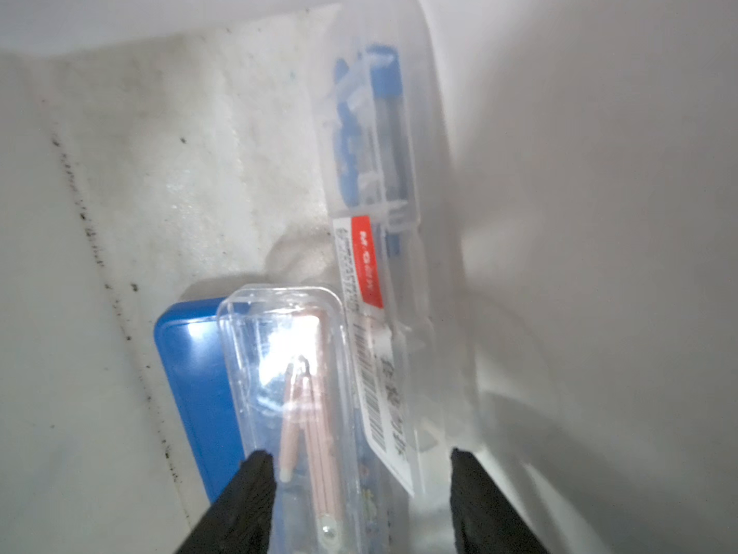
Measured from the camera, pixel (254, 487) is 8 centimetres away.
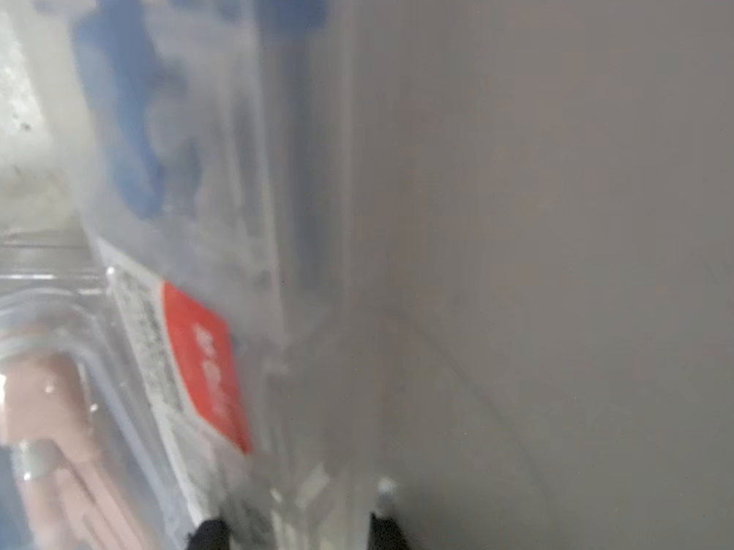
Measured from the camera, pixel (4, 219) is 8 centimetres away.
